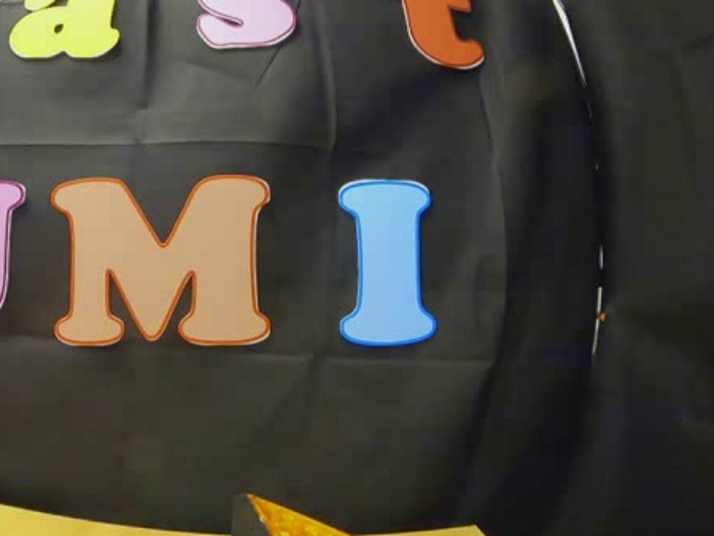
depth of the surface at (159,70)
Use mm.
865 millimetres

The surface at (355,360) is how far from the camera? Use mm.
831 millimetres

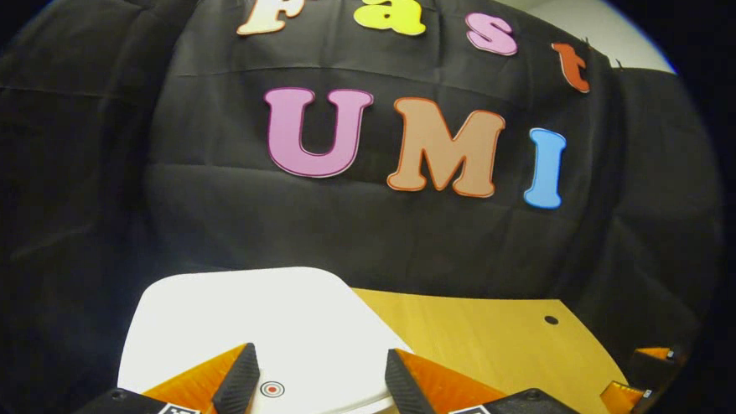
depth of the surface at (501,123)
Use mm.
712 millimetres

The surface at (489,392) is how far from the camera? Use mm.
79 millimetres

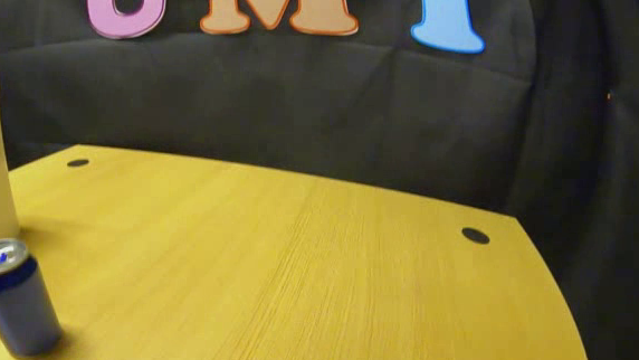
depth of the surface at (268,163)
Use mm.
881 millimetres

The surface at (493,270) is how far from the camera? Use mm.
521 millimetres

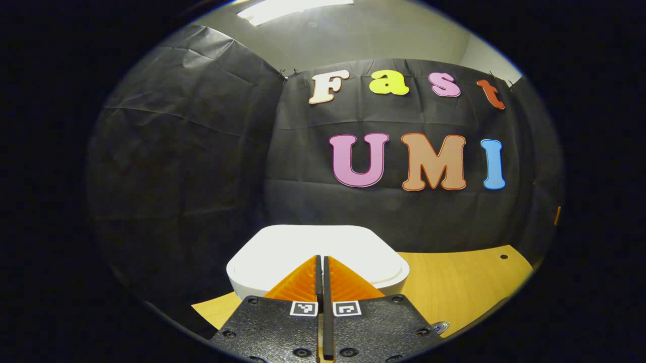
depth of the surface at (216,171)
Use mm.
582 millimetres

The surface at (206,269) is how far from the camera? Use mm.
476 millimetres

